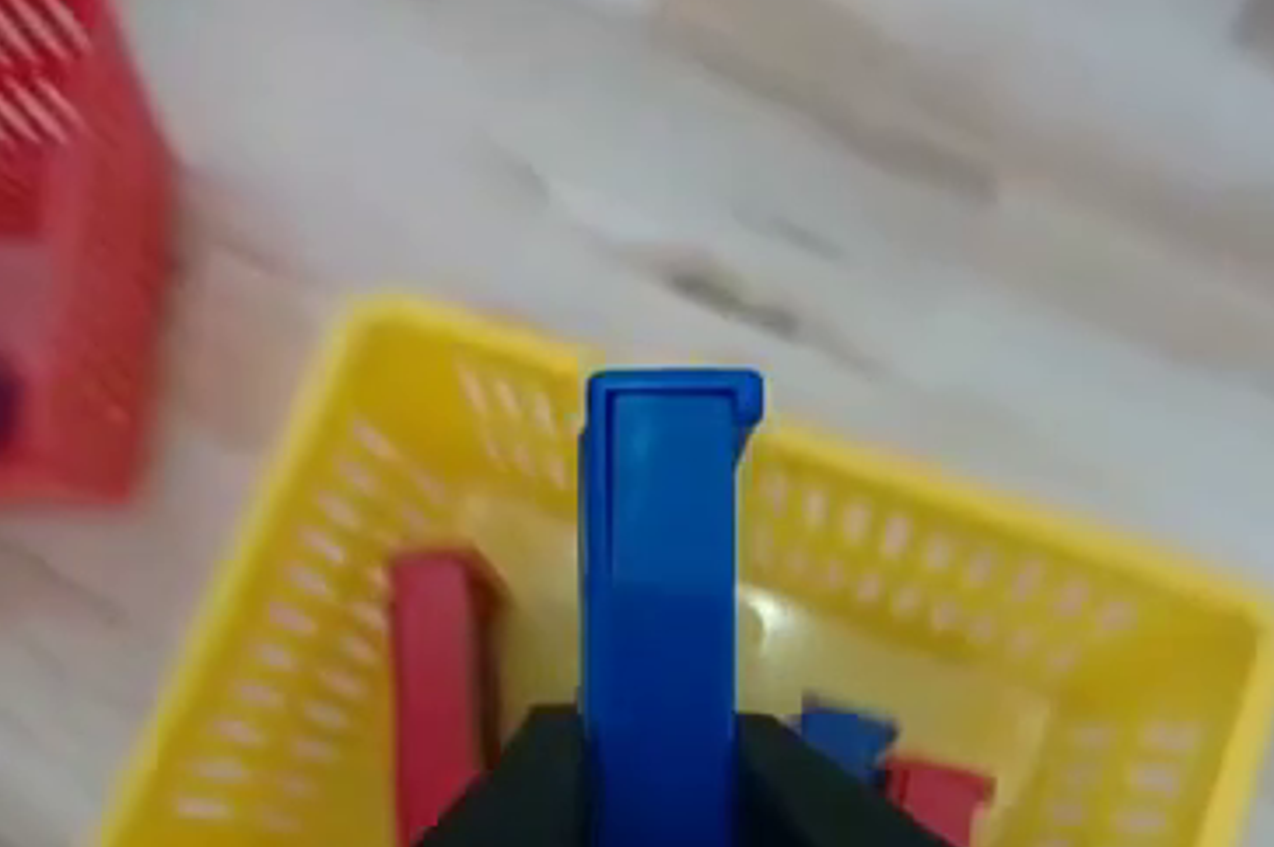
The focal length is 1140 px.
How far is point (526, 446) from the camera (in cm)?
21.8
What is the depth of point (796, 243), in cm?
24.5
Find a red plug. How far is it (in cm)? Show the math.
Position in the image: (943, 792)
Opposite edges: (888, 775), (978, 814)
Size in the image = sqrt((978 - 888)^2 + (814 - 775)^2) = 98 px
True size ≈ 1.5 cm
Depth = focal length * true size / size in the image = 1140 * 1.5 / 98 = 17.4 cm
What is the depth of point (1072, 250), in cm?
23.6
